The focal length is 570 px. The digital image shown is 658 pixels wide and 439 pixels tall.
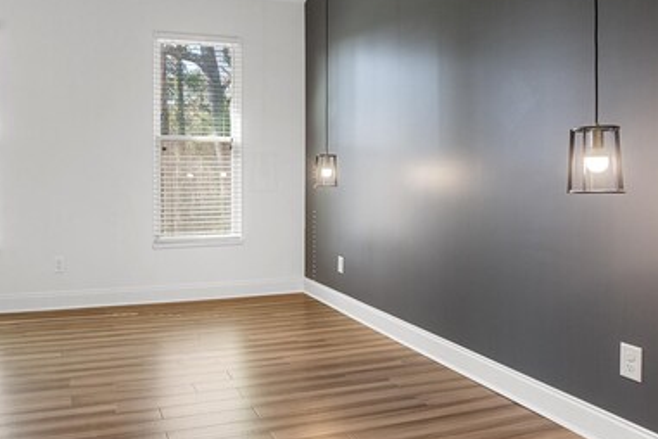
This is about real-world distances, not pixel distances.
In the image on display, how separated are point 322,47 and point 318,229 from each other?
1628 mm

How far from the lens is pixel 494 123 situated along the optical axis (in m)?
3.02

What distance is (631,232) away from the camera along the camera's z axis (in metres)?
2.39

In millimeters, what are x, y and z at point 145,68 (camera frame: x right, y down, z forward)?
(-1610, -1328, 4744)

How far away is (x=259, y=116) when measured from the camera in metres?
5.19

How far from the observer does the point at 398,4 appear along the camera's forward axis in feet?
12.5

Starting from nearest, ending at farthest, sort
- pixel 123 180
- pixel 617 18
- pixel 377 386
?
pixel 617 18, pixel 377 386, pixel 123 180

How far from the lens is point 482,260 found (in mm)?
3161

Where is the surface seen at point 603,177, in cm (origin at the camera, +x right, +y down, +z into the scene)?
(108, -18, 240)

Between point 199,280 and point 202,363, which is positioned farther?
point 199,280

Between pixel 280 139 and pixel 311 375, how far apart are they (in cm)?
264

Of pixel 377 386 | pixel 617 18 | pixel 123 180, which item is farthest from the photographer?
pixel 123 180

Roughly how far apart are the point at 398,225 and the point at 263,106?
6.52 feet

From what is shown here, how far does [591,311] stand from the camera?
2571 millimetres

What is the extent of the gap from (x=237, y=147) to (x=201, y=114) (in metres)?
0.45

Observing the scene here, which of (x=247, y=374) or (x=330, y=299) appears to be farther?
(x=330, y=299)

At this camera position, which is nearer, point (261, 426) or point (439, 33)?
point (261, 426)

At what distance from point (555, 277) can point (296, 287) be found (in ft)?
10.2

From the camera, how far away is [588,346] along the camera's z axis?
2.60 metres

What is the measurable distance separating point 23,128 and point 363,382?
335 centimetres

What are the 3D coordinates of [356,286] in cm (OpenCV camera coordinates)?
(20, 51, 455)

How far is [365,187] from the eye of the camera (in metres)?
4.34

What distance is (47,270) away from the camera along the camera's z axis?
178 inches
